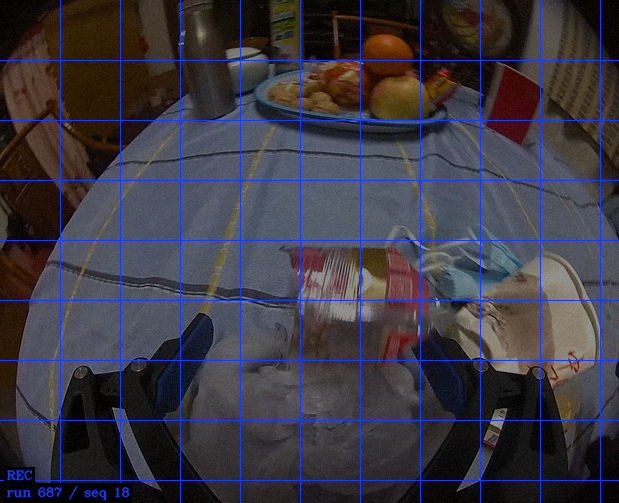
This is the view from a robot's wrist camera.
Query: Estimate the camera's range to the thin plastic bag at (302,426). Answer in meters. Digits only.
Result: 0.086
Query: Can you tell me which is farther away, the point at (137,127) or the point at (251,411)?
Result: point at (137,127)
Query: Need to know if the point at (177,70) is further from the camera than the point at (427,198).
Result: Yes
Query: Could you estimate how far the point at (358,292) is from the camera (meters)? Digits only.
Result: 0.081
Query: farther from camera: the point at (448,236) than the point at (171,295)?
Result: Yes
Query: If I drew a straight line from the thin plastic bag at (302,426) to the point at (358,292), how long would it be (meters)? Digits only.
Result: 0.069
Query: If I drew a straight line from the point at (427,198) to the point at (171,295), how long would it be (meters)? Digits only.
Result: 0.222
